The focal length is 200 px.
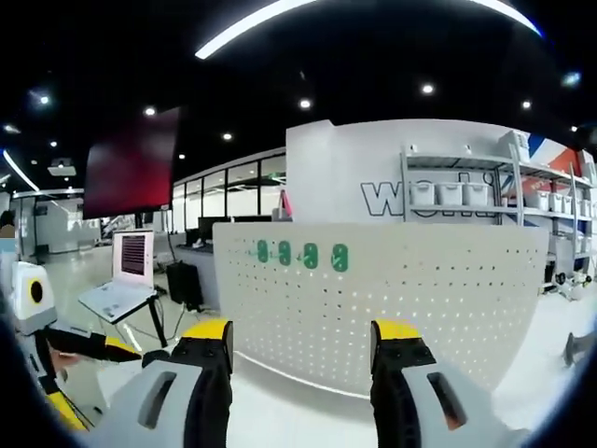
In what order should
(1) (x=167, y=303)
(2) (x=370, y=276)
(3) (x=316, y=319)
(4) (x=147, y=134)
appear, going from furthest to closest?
(1) (x=167, y=303) > (4) (x=147, y=134) > (3) (x=316, y=319) > (2) (x=370, y=276)

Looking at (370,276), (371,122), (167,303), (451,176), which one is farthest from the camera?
(371,122)

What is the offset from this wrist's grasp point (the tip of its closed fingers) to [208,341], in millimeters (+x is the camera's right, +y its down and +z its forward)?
(-53, -6, -57)

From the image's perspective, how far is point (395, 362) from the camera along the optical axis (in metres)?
0.062

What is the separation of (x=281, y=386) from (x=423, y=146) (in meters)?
2.905

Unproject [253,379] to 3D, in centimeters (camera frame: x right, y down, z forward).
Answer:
(-11.7, 35.8, 36.7)

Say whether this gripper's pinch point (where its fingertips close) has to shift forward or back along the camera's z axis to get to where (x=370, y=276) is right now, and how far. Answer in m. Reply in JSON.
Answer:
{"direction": "forward", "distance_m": 0.158}

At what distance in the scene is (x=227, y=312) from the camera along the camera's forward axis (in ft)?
1.509

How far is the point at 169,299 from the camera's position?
7.620ft

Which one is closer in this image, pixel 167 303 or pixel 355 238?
pixel 355 238

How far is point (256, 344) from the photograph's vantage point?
0.421 metres

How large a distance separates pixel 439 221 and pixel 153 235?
110.51 inches

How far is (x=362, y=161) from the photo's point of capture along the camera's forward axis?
2.554m

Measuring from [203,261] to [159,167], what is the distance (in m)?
1.967

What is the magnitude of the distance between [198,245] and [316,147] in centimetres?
218.6

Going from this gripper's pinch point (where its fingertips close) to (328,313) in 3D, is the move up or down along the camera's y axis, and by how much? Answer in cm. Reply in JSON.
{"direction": "down", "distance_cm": 8.9}

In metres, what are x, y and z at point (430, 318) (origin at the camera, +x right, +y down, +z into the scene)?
(0.203, 0.138, 0.241)

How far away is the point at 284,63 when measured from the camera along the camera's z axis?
1.826 m

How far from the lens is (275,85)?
7.548ft

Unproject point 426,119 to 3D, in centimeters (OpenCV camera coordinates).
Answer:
(177.9, -159.8, 205.5)

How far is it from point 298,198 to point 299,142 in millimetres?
871

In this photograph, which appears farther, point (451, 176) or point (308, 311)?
point (451, 176)

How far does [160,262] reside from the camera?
368.2 cm

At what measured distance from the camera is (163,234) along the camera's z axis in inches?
167.28

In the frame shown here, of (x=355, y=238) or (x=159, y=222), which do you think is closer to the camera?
(x=355, y=238)

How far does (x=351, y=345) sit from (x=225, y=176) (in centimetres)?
487.0

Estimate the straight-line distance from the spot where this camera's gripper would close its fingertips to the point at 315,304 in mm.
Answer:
221
